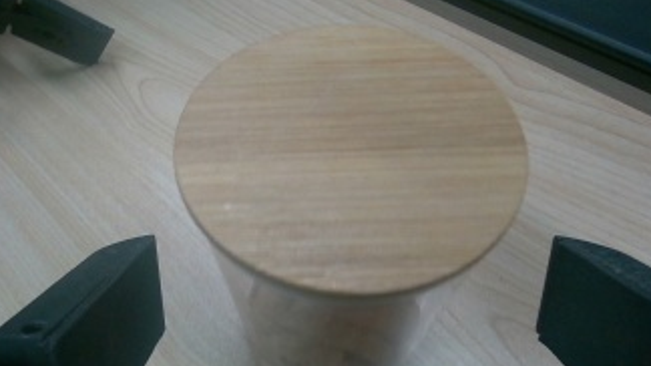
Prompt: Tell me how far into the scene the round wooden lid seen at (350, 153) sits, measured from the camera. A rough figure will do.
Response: Roughly 7 centimetres.

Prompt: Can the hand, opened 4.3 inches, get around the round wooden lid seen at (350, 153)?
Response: yes

